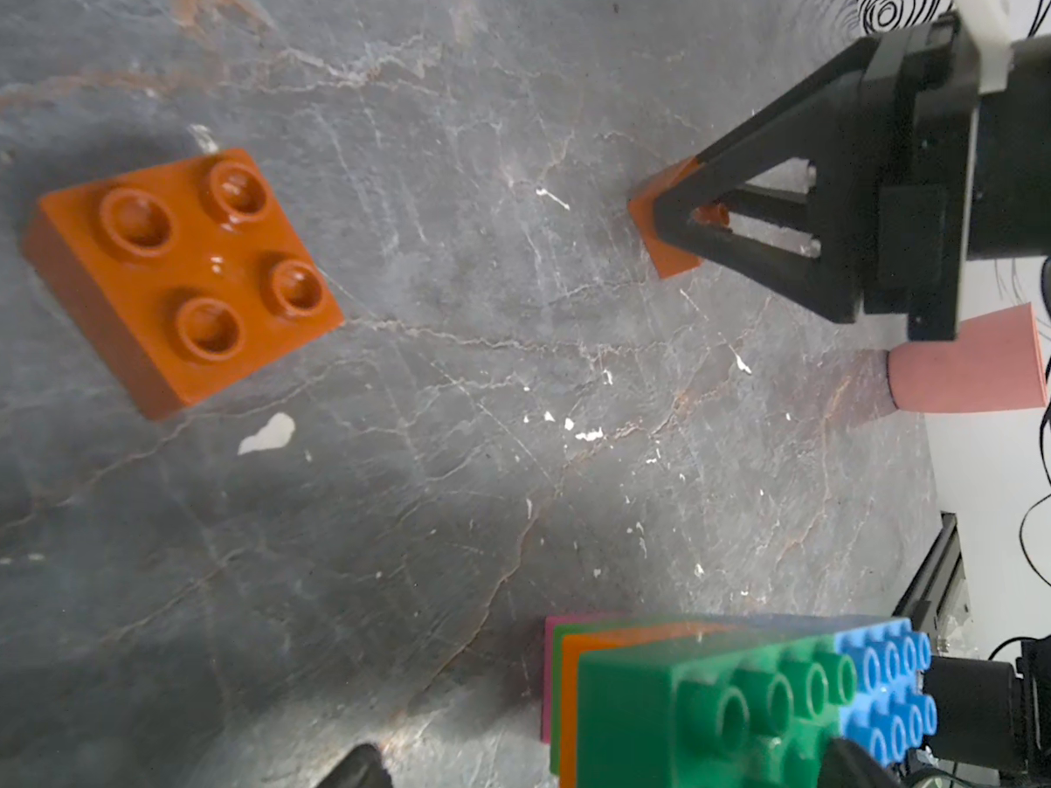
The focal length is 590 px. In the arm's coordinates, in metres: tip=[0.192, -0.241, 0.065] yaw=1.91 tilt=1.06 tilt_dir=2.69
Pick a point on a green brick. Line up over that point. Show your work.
Green brick: pixel (703, 743)
Going straight down, the gripper lands at: (600, 760)
Error right in the picture ~ 0.002 m
Error up in the picture ~ 0.005 m
Picture right, in the arm's axes = (cos(yaw), sin(yaw)) = (cos(1.91), sin(1.91)) = (-0.333, 0.943)
Picture up, in the arm's axes = (-sin(yaw), cos(yaw)) = (-0.943, -0.333)
Move = error right * picture right + error up * picture up = 0.002 * (-0.333, 0.943) + 0.005 * (-0.943, -0.333) = (-0.005, 0.000) m
New position = tip + move = (0.192, -0.241) + (-0.005, 0.000) = (0.187, -0.241) m
Distance to move = sqrt((-0.005)**2 + 0.000**2) = 0.005 m
Lined up before the move (within 0.02 m)? 0.005 < 0.02, so yes
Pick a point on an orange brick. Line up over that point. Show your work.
Orange brick: pixel (167, 252)
Going straight down, the gripper lands at: (600, 760)
Error right in the picture ~ -0.058 m
Error up in the picture ~ 0.071 m
Picture right, in the arm's axes = (cos(yaw), sin(yaw)) = (cos(1.91), sin(1.91)) = (-0.333, 0.943)
Picture up, in the arm's axes = (-sin(yaw), cos(yaw)) = (-0.943, -0.333)
Move = error right * picture right + error up * picture up = -0.058 * (-0.333, 0.943) + 0.071 * (-0.943, -0.333) = (-0.048, -0.078) m
New position = tip + move = (0.192, -0.241) + (-0.048, -0.078) = (0.144, -0.319) m
Distance to move = sqrt((-0.048)**2 + (-0.078)**2) = 0.092 m
Lined up before the move (within 0.02 m)? 0.092 >= 0.02, so no
